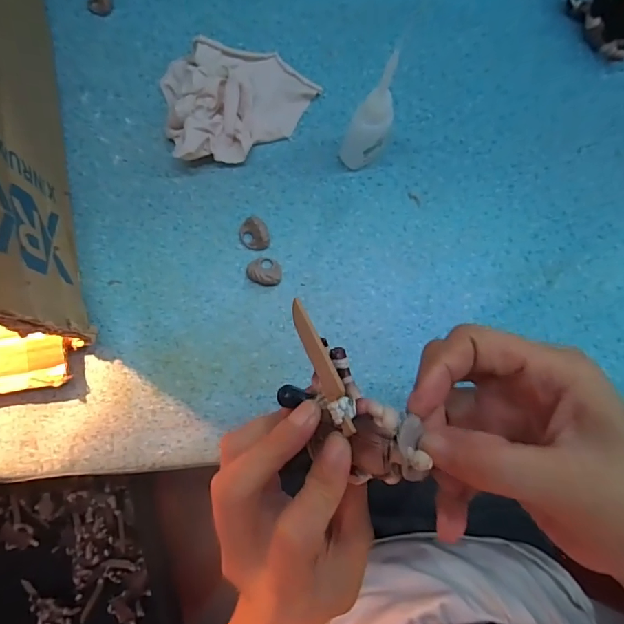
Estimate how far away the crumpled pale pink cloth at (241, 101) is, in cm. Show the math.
Edge pixels: (162, 90), (322, 91)
True span ≈ 11.4 cm
Span in pixels = √((322 - 162)² + (91 - 90)²) = 160 px
Focal length ≈ 440 px
Depth = focal length · true span / span in pixels = 440 · 11.4 / 160 = 31.4 cm
